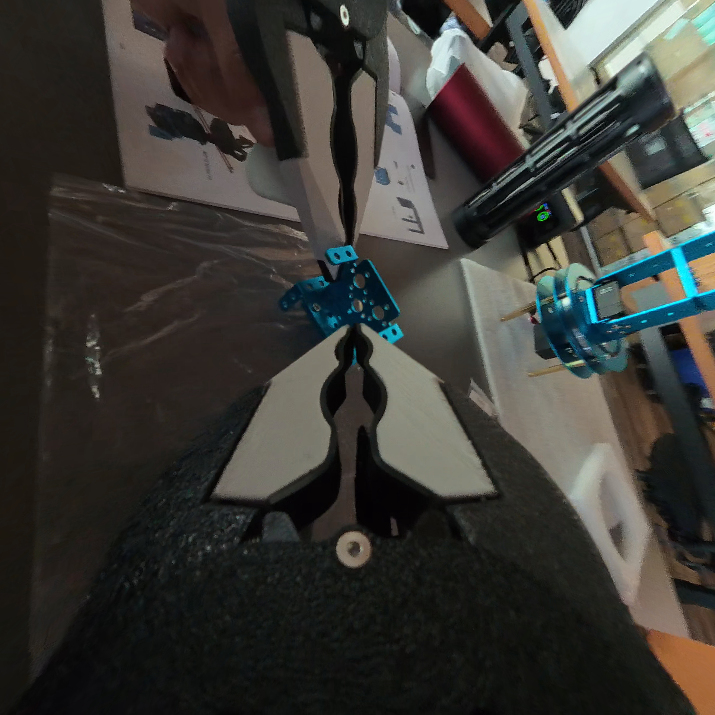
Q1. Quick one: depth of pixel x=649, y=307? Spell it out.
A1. nine hundred forty-nine millimetres

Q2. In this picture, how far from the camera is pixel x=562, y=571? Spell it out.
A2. fifty-two millimetres

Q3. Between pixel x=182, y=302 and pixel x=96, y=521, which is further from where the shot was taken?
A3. pixel x=182, y=302

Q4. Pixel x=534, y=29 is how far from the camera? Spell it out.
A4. one thousand five hundred fourteen millimetres

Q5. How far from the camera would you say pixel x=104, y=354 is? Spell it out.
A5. one hundred thirty-nine millimetres

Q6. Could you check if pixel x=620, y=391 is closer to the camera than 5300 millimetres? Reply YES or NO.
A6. YES

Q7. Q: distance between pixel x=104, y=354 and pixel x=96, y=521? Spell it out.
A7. seventy-one millimetres

